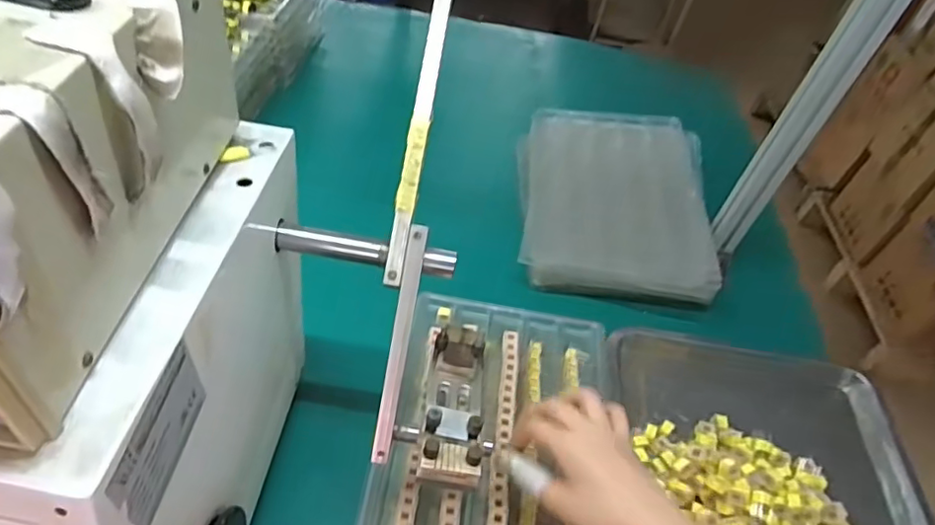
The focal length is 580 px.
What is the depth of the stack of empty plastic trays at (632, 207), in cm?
77.0
